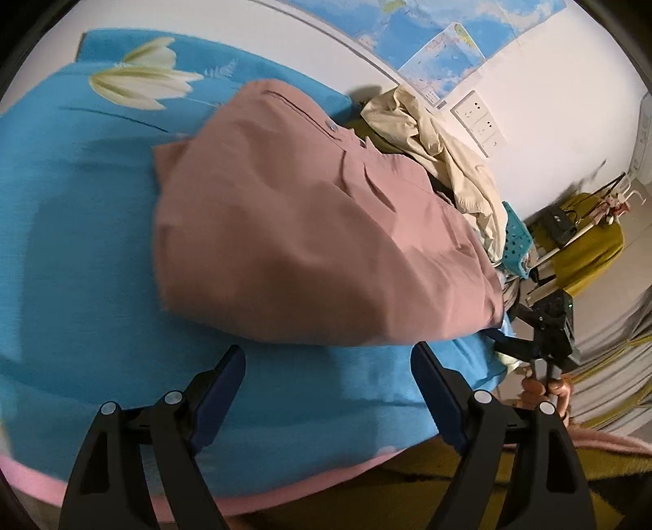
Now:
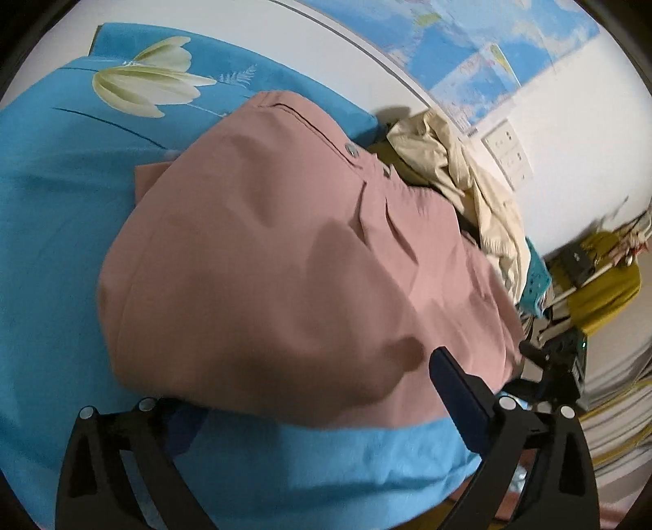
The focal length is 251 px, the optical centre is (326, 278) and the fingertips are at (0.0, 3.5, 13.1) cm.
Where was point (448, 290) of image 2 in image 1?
[427, 237]
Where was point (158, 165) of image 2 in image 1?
[174, 145]
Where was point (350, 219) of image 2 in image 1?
[334, 176]
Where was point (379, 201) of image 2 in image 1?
[358, 165]
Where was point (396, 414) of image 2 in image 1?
[391, 326]
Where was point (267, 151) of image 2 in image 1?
[263, 130]
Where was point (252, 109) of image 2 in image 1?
[245, 97]
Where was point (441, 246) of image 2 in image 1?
[416, 201]
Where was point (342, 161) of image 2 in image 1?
[324, 135]
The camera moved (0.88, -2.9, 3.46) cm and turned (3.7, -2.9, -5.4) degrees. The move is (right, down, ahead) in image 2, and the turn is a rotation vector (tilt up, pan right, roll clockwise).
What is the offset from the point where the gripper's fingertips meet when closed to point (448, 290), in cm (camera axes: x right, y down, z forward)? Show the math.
In image 1: (427, 237)
Lens distortion: too large to triangulate
Estimated depth ≈ 24.2 cm
Right of the camera ≈ 12.8 cm
Down from the camera ≈ 1.2 cm
Offset = (right, down, depth) - fingertips = (12.8, 1.2, 24.2) - (0.0, 3.5, 13.1) = (12.8, -2.3, 11.1) cm
Between the fingers? no
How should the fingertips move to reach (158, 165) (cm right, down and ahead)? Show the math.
In image 1: (174, 145)
Lens distortion: too large to triangulate
Estimated depth ≈ 11.3 cm
Right of the camera ≈ -10.0 cm
Down from the camera ≈ -6.7 cm
Offset = (right, down, depth) - fingertips = (-10.0, -6.7, 11.3) - (0.0, 3.5, 13.1) = (-10.0, -10.2, -1.8) cm
Between the fingers? no
